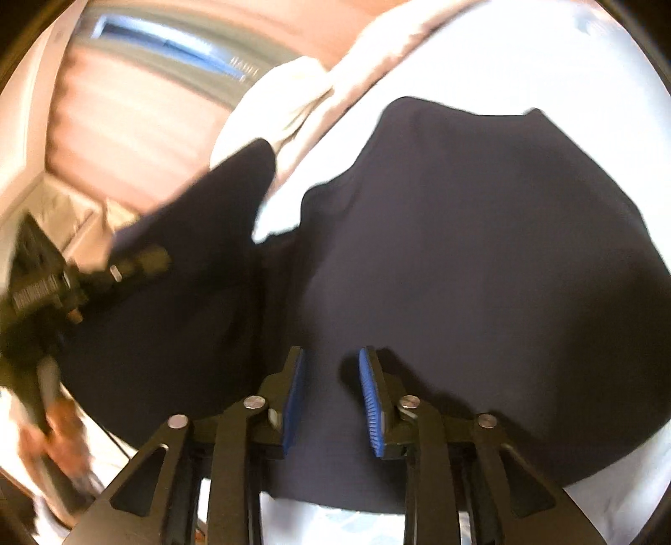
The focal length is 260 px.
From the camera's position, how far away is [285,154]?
630 millimetres

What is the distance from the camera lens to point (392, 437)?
6.4 cm

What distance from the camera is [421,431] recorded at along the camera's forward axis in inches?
2.43

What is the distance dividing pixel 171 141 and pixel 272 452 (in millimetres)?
1339

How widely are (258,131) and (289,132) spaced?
82 millimetres

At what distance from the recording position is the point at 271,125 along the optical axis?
0.570 meters

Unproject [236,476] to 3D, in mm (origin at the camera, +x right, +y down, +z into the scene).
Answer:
(-24, 46, 46)

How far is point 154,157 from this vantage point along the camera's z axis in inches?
36.09

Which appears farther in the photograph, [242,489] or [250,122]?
[250,122]

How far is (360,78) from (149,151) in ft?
3.502

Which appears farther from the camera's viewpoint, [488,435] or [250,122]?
[250,122]

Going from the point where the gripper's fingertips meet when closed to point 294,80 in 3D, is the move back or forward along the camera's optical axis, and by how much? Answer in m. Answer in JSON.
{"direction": "forward", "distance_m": 0.377}

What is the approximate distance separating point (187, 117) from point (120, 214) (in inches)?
25.52

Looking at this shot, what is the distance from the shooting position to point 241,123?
586 millimetres

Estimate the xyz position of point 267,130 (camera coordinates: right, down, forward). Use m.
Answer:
(-0.182, -0.409, 0.578)

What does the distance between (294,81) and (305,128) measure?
0.453ft

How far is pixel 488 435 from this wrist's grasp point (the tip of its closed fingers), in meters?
0.085

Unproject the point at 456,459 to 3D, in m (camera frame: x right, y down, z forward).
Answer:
(0.038, 0.054, 0.060)

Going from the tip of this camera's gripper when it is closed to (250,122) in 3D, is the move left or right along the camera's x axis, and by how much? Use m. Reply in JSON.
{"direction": "left", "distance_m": 0.231}

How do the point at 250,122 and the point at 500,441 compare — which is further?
the point at 250,122

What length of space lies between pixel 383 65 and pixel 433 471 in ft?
2.245

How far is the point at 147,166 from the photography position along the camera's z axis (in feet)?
3.077

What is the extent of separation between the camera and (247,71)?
0.842 meters

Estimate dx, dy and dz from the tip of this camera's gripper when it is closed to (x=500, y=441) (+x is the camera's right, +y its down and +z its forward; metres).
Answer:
(0.047, 0.009, -0.076)

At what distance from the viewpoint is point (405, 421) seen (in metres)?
0.071
